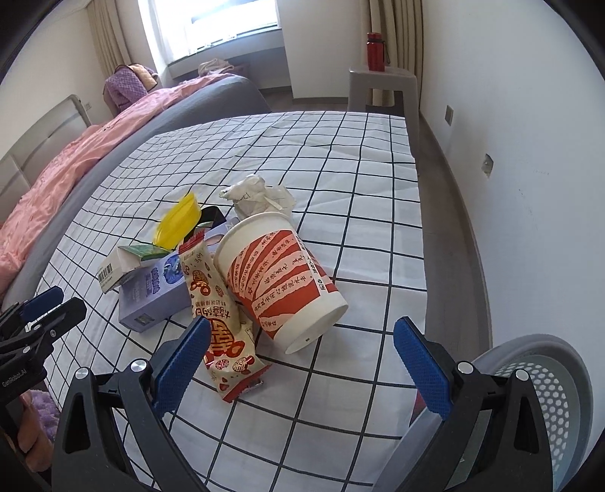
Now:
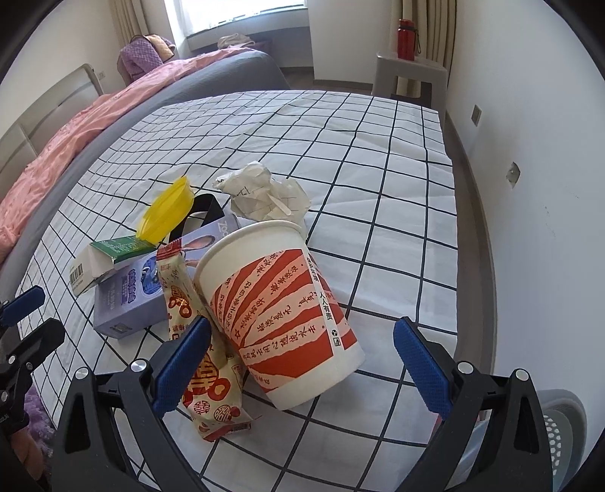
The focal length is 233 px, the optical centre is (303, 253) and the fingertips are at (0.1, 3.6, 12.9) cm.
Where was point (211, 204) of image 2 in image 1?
[216, 214]
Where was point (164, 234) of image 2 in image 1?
[177, 241]
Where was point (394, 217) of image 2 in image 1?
[366, 210]
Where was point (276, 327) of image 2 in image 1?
[278, 278]
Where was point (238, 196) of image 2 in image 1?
[241, 200]
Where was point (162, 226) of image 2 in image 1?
[175, 235]
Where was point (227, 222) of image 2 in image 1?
[232, 223]
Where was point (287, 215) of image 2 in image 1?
[279, 210]
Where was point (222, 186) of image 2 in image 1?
[227, 194]
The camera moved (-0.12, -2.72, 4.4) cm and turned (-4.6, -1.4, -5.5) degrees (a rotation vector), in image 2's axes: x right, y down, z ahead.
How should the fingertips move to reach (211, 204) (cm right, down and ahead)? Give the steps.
In image 1: (216, 214)
Lens distortion: small
Corrected for the turn = (216, 214) rotated by (4.6, 1.4, 5.5) degrees = (226, 187)
Parallax in y = 187 - 204 = -17 px
Pixels from centre = 187 - 253 = -66 px
Depth = (focal length · move down - pixels from centre · move ahead) / parallax = (233 · (-2.72) - (-66) · 4.4) / (-17) = (-633.76 - (-290.4)) / (-17) = -343.36 / (-17) = 20.2 cm
Right of the camera ≈ -8.6 cm
Down from the camera ≈ -4.5 cm
Offset = (right, down, depth) - fingertips = (-8.6, -4.5, 20.2) - (0.1, 3.6, 12.9) = (-8.7, -8.1, 7.3) cm
Between the fingers? no
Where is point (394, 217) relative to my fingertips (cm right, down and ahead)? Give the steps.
In image 1: (366, 210)
Lens distortion: small
Corrected for the turn = (366, 210) rotated by (4.6, 1.4, 5.5) degrees = (378, 197)
Parallax in y = 197 - 217 = -20 px
Pixels from centre = 197 - 253 = -56 px
Depth = (focal length · move down - pixels from centre · move ahead) / parallax = (233 · (-2.72) - (-56) · 4.4) / (-20) = (-633.76 - (-246.4)) / (-20) = -387.36 / (-20) = 19.4 cm
Right of the camera ≈ 8.1 cm
Down from the camera ≈ -3.1 cm
Offset = (right, down, depth) - fingertips = (8.1, -3.1, 19.4) - (0.1, 3.6, 12.9) = (8.0, -6.7, 6.5) cm
Between the fingers? no
